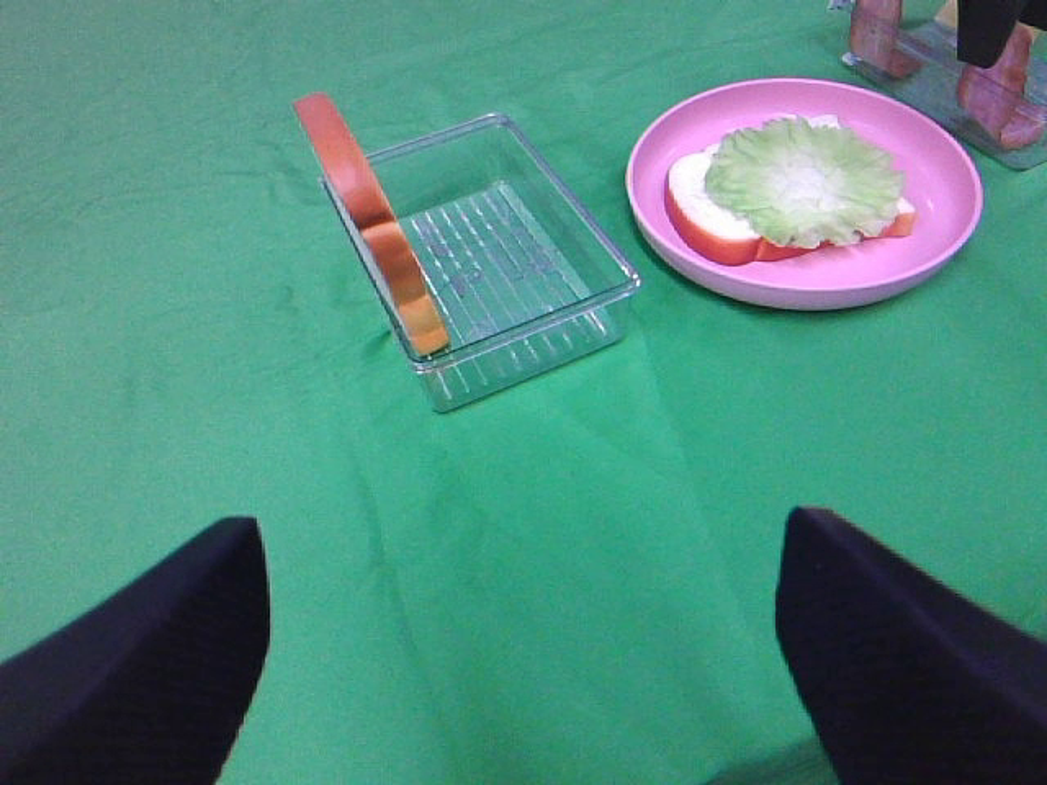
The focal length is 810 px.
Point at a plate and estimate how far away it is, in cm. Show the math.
Position in the image: (826, 278)
Opposite edges: (629, 194), (982, 194)
Apparent span = 982 - 629 = 353 px
True span ≈ 20.6 cm
Depth = focal length × true span / apparent span = 810 × 20.6 / 353 = 47.3 cm
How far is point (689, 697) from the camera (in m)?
0.34
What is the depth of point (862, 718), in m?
0.10
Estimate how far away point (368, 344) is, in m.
0.48
